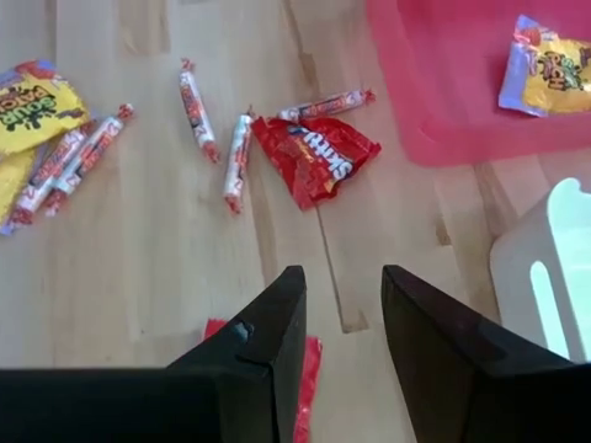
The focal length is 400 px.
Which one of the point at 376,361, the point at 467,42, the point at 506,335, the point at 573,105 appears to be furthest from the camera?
the point at 467,42

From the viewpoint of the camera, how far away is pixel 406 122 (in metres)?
0.286

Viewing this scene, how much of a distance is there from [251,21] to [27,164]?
0.657 ft

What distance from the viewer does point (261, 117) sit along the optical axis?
288 mm

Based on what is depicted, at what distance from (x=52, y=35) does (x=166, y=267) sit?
21.7cm

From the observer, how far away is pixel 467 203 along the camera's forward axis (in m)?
0.284

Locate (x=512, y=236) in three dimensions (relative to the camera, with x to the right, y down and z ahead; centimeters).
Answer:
(13.5, 1.0, 24.1)

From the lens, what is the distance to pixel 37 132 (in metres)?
0.276

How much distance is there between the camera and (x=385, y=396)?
24.3cm

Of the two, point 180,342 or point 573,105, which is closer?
point 180,342

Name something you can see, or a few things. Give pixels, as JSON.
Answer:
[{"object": "red packet", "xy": [308, 369]}]

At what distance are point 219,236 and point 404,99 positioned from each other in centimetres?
16.3

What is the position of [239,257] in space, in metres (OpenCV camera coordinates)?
(-0.037, 0.024, 0.270)

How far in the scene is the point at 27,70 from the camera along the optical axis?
30.3 cm

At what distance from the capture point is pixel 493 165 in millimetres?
294

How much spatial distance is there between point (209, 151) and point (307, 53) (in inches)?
4.60

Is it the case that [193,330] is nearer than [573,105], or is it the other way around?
[193,330]

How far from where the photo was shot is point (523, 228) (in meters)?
0.225
